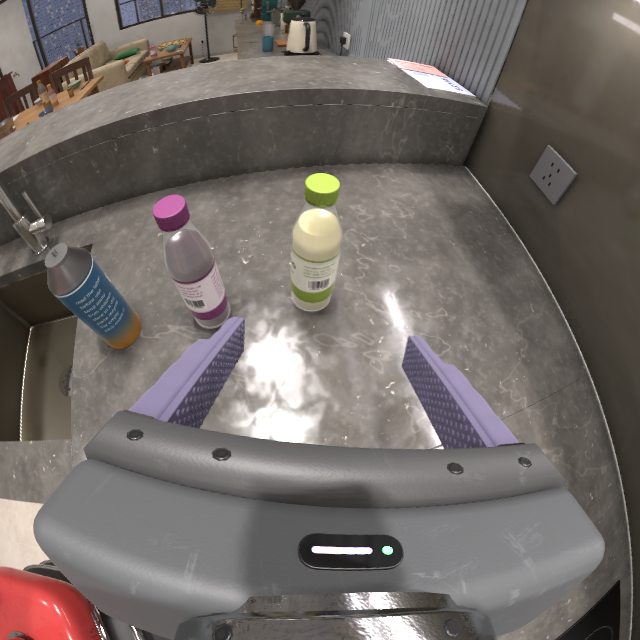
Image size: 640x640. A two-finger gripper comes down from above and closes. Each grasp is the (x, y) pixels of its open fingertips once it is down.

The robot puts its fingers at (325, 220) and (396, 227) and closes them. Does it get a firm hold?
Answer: No

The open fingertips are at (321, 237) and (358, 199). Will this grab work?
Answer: No

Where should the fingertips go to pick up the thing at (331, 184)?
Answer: [[294, 203], [346, 208]]

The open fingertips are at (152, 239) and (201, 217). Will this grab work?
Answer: Yes

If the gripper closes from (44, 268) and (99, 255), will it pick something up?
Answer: Yes

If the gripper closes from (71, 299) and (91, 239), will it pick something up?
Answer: No

